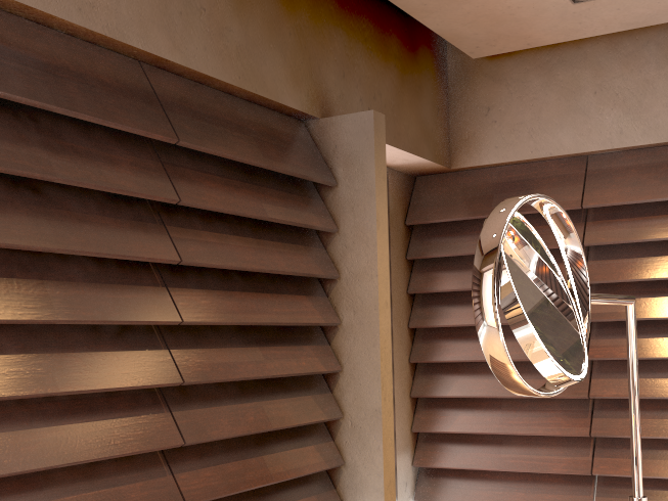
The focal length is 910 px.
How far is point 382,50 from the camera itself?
4350 mm

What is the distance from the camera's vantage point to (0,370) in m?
2.28

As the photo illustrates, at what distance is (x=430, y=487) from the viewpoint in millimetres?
4844

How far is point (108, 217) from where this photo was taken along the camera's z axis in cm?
270

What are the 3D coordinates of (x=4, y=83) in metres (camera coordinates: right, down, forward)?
(-0.83, -0.42, 2.35)

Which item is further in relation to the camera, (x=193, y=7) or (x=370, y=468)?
(x=370, y=468)

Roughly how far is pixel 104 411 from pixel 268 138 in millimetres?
1288

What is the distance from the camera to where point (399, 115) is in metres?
4.46

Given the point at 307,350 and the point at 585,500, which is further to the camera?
the point at 585,500

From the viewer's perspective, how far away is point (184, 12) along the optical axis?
310 centimetres

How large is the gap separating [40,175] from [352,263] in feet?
5.07

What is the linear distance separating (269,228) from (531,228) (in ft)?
8.63

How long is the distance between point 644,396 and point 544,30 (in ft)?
5.90

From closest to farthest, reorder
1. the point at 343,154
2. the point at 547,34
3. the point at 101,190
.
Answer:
the point at 101,190
the point at 343,154
the point at 547,34

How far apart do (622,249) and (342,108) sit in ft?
5.25

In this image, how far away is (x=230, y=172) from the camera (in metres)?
3.26

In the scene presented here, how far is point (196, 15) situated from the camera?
315 centimetres

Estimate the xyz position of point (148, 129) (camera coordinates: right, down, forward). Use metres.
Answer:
(-0.56, -0.36, 2.79)

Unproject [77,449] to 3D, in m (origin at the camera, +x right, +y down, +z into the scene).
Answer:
(-0.69, 0.54, 2.45)

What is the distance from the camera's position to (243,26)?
3.39 meters

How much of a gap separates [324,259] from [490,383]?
1497 millimetres

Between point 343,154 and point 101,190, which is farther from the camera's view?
point 343,154

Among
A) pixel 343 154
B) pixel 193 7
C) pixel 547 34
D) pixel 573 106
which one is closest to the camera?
pixel 193 7
